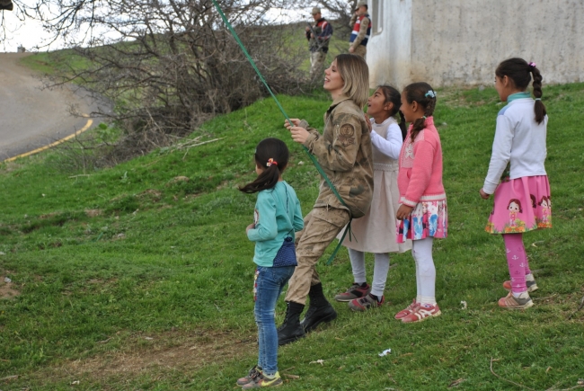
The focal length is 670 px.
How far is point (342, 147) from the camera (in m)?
4.68

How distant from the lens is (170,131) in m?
15.9

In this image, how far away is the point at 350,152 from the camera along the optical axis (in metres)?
4.68

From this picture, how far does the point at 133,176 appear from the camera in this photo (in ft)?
40.3

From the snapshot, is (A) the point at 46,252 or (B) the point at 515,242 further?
(A) the point at 46,252

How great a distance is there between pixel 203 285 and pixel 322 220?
7.65 feet

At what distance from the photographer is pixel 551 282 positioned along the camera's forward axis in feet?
16.7

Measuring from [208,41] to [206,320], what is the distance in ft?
33.7

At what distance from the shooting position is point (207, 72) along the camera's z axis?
1563 centimetres

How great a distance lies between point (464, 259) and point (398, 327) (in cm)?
185

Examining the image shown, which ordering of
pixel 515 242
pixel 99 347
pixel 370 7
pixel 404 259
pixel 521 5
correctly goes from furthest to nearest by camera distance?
pixel 370 7
pixel 521 5
pixel 404 259
pixel 99 347
pixel 515 242

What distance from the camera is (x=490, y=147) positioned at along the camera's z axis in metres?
10.1

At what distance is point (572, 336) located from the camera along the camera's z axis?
155 inches

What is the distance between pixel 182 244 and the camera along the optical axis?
8.84 metres

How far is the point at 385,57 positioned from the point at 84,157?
7.27 m

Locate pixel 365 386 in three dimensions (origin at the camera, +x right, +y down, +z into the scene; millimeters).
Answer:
(421, 1096, 3877)

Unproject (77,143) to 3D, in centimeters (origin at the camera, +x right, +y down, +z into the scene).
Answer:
(-536, -130, 1684)

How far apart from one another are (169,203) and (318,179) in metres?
2.46

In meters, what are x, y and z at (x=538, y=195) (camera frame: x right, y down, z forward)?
(1.69, 0.00, 4.62)

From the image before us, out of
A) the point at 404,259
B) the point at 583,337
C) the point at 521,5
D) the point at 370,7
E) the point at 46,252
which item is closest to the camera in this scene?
the point at 583,337

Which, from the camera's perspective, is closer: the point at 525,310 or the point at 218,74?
the point at 525,310

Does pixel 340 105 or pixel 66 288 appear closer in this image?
pixel 340 105

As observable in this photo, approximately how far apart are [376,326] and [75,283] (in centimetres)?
329
